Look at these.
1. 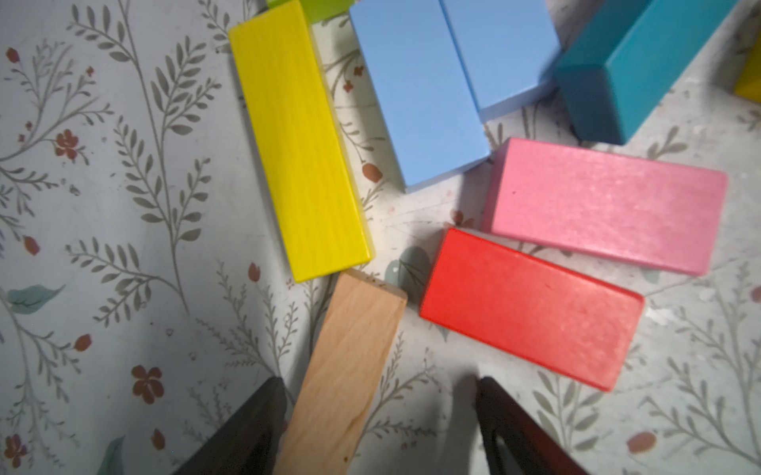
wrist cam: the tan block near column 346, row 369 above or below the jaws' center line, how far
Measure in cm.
The tan block near column 346, row 369 is 1.0 centimeters up.

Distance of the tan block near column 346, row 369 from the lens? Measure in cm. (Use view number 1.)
It's about 8.9 centimeters away.

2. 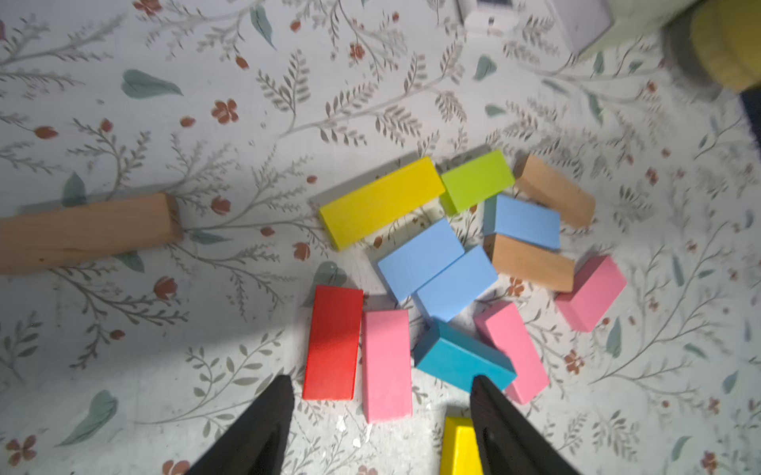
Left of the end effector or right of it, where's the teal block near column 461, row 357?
Going by the photo, right.

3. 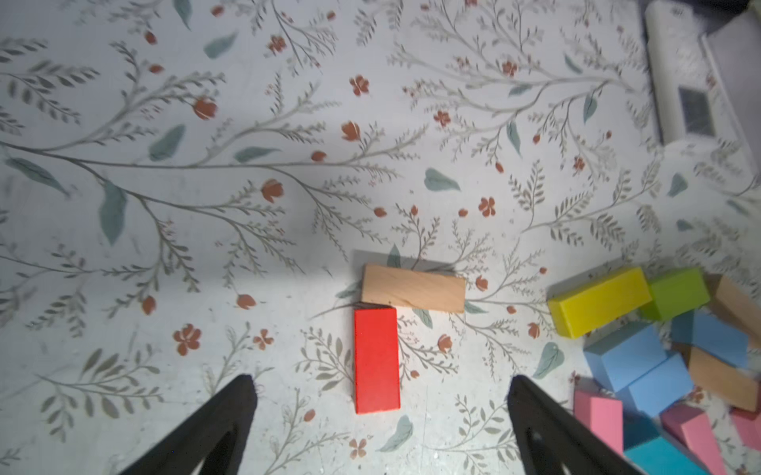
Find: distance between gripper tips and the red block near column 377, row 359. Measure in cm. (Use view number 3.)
Close to 8.3 centimeters.

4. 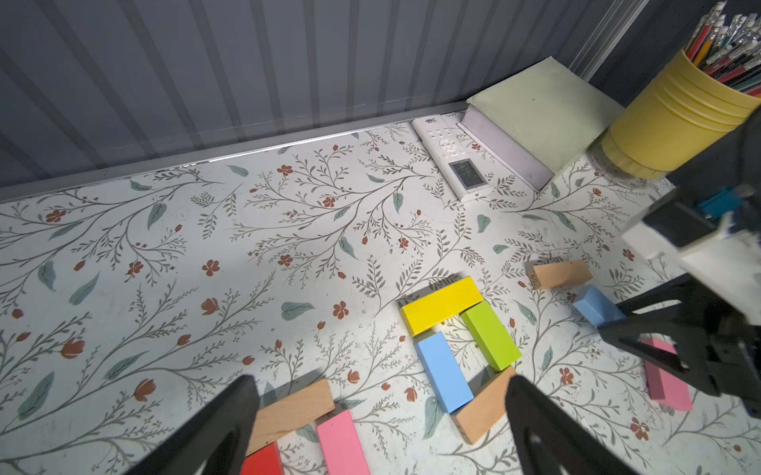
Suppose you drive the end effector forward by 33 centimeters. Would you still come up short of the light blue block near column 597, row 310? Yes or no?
no

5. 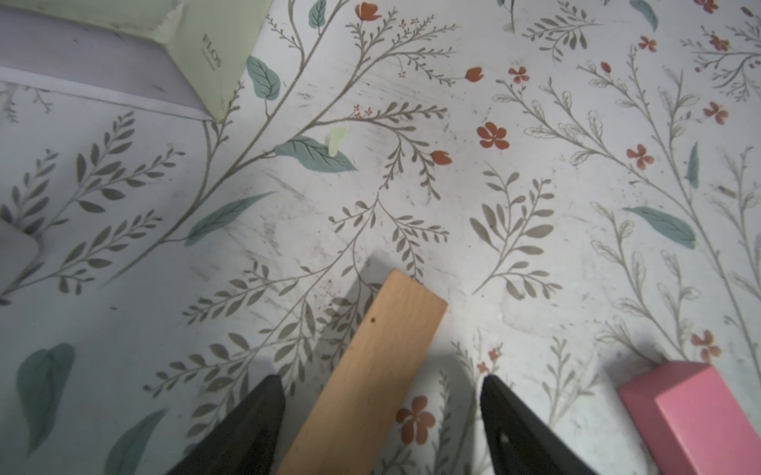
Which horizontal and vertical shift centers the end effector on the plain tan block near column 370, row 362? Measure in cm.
That's 0.3 centimeters to the left and 1.2 centimeters up.

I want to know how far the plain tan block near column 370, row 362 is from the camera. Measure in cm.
It's 8.9 centimeters away.

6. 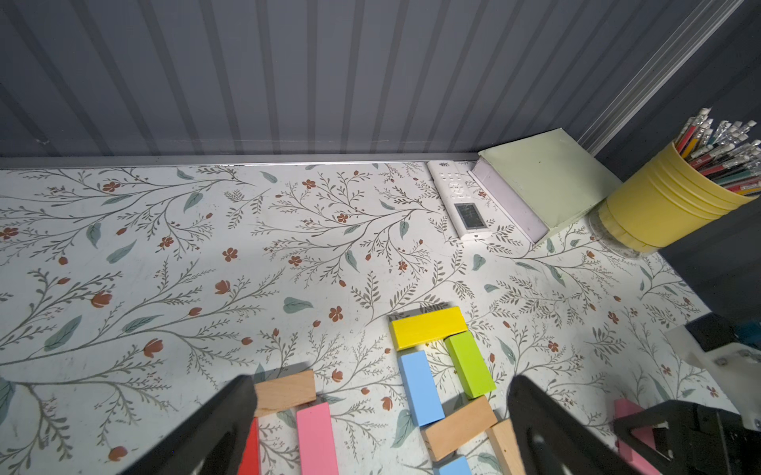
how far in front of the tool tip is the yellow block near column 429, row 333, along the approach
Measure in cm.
I'd say 16.1 centimeters.

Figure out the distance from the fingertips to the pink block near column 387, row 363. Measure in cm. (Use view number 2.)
About 7.4 centimeters straight-line.

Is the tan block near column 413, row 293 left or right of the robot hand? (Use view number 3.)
Hmm, right.

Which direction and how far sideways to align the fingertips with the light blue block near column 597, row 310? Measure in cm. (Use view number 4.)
22.4 centimeters to the right, roughly.

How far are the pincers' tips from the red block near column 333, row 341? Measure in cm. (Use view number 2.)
The red block near column 333, row 341 is 6.9 centimeters away.

